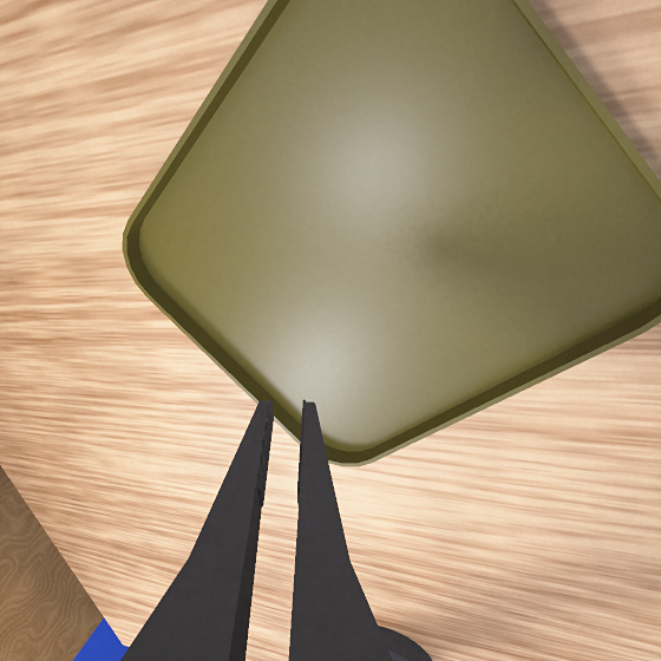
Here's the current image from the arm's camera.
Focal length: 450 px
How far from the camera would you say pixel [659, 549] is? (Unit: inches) 10.4 inches.
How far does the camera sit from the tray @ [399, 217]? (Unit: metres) 0.214 metres.
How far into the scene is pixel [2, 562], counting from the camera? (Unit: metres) 0.561 metres.
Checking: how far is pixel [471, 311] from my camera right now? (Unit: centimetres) 22.5 centimetres.
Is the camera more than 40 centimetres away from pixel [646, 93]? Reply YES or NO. NO.
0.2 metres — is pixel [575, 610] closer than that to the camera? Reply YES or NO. NO.
